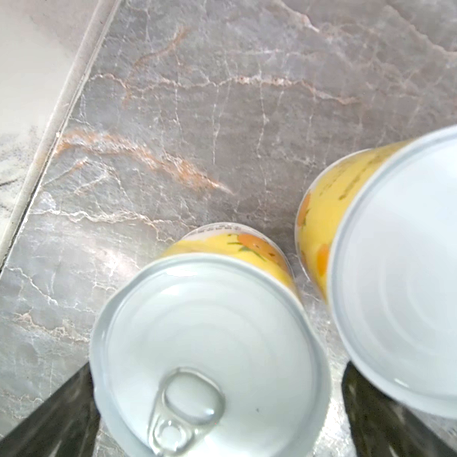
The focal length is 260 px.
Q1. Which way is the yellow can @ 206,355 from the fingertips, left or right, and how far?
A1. 0.5 cm to the left

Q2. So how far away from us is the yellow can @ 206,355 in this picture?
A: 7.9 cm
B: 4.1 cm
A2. A: 7.9 cm

